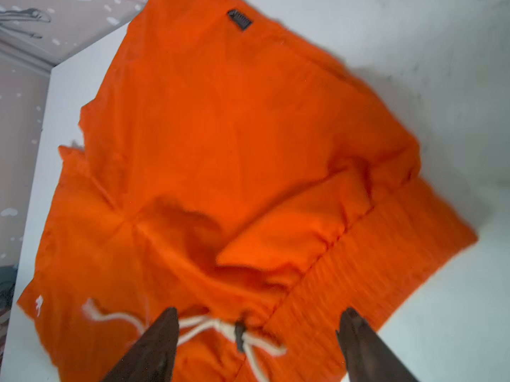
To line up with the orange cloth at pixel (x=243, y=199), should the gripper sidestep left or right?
left
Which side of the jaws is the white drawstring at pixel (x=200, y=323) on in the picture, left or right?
left
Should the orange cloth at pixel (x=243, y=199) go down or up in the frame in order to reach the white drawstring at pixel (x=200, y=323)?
down
